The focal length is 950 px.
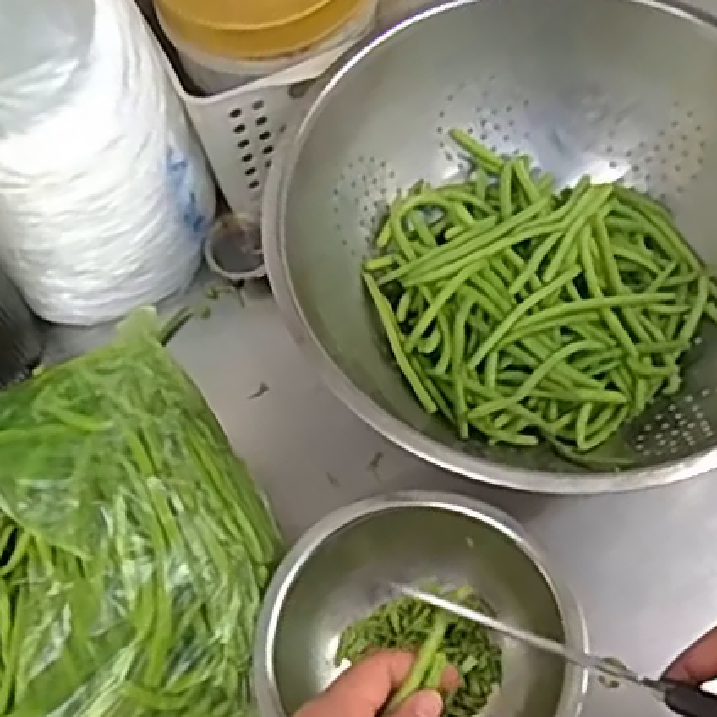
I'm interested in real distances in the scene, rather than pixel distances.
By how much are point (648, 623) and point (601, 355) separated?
0.554ft

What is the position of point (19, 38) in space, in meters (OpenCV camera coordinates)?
(-0.156, -0.148, 0.453)

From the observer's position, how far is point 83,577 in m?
0.505

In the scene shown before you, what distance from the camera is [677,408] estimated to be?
0.585 m

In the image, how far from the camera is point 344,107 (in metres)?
0.592

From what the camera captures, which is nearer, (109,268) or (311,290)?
(311,290)

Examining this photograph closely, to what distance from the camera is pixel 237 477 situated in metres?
0.554

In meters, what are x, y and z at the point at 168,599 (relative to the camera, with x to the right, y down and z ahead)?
(-0.099, 0.126, 0.494)

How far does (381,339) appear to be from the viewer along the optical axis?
2.025ft

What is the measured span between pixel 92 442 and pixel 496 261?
0.896 ft

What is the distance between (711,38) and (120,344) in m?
0.409

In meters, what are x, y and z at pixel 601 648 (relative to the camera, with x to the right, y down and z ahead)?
(0.150, 0.179, 0.569)

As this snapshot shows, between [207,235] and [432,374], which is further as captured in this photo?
[207,235]

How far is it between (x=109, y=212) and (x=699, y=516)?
16.08 inches

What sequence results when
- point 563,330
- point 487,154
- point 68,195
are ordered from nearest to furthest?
point 68,195, point 563,330, point 487,154

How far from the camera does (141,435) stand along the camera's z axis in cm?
52.4

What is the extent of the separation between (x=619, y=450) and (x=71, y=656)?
0.336 meters

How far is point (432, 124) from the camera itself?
2.161 feet

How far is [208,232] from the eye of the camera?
0.689m

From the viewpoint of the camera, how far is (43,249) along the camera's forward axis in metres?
0.596

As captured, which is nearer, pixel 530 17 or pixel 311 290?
pixel 311 290

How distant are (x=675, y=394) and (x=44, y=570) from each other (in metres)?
0.394

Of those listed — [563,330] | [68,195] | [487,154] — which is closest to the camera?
[68,195]
